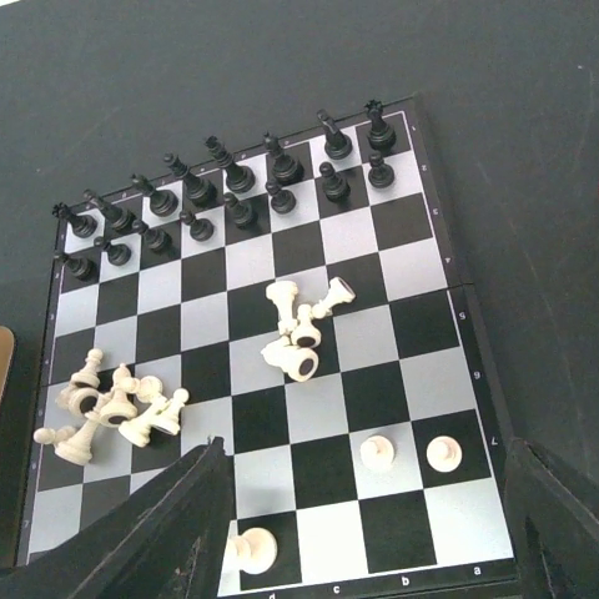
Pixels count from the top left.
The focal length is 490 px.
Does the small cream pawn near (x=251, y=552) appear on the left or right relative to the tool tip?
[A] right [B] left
B
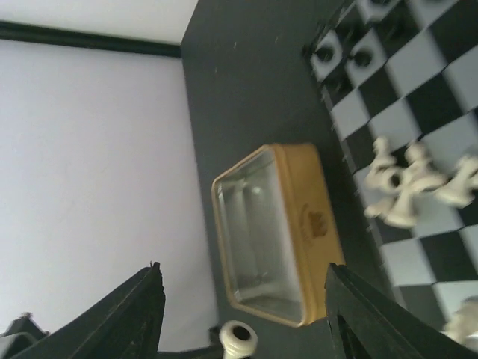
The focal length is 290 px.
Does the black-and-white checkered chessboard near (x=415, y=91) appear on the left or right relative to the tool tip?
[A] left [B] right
B
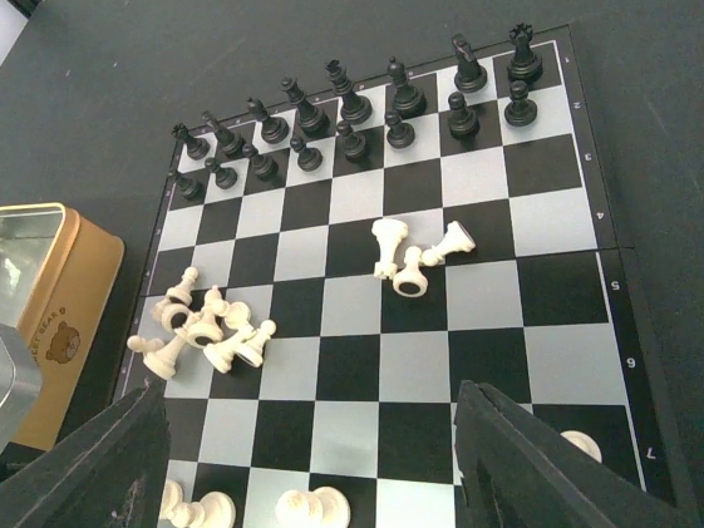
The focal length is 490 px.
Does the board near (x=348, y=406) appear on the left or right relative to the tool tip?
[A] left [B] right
B
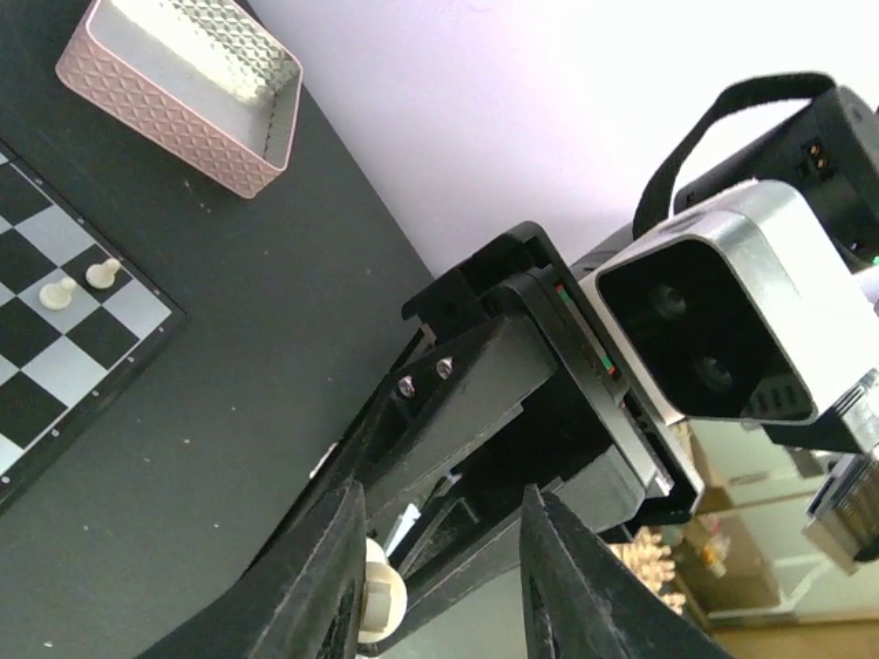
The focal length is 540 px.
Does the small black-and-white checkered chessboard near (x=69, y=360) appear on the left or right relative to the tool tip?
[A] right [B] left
B
